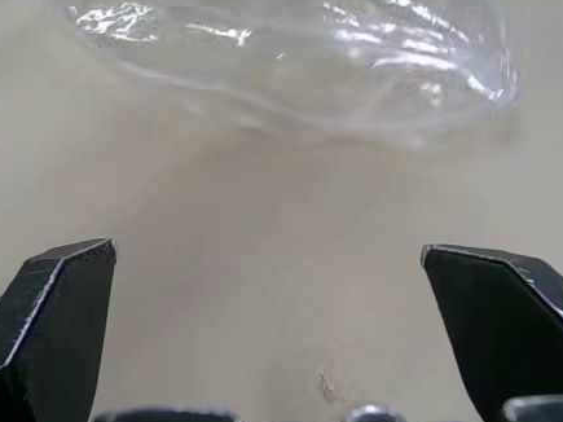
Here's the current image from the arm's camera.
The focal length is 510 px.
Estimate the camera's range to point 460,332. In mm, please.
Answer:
91 mm
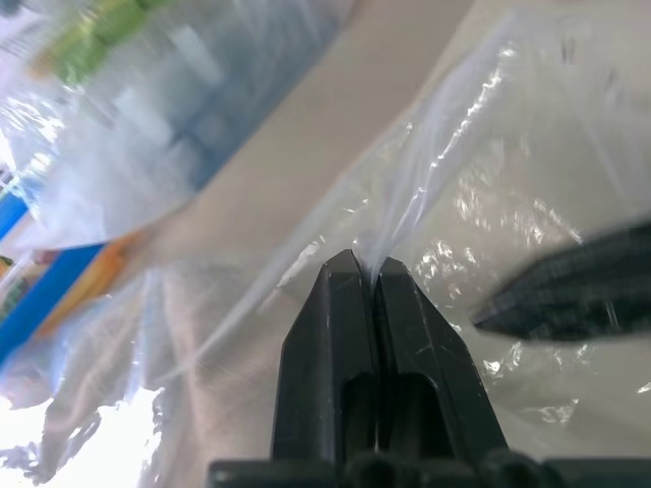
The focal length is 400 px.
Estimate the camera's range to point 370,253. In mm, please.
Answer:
95 mm
